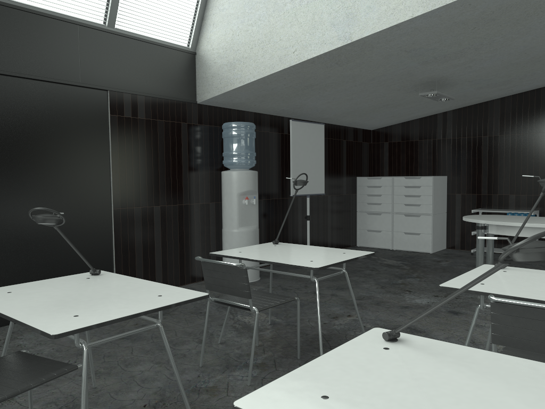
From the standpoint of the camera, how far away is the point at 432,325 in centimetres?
369

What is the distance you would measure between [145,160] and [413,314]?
290 centimetres

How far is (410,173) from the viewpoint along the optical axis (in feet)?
25.8

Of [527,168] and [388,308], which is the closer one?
[388,308]

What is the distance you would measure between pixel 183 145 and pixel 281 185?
1.75 metres

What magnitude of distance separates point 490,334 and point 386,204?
5014 mm

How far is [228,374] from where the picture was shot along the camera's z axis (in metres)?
2.82

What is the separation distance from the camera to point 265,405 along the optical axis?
1.07 metres

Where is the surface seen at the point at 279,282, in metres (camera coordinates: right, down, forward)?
(0.08, 0.87, 5.25)

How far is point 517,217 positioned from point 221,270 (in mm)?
3427

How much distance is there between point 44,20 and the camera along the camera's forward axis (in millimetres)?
3935

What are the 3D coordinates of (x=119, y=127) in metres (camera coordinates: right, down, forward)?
(-1.45, -0.73, 4.47)

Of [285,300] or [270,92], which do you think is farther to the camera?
[270,92]

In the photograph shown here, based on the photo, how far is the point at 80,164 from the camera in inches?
165

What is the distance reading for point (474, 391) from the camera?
3.69ft

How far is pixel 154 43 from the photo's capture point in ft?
15.6

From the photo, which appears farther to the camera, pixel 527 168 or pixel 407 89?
pixel 527 168

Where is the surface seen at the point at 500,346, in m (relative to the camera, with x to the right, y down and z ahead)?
(1.56, 0.97, 3.22)

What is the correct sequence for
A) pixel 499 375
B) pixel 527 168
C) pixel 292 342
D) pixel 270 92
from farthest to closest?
pixel 527 168 → pixel 270 92 → pixel 292 342 → pixel 499 375

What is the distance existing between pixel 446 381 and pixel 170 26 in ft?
15.2

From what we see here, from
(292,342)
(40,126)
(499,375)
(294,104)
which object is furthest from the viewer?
(294,104)

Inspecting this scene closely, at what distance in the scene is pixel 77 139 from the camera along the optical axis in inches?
164

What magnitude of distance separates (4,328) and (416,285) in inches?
153
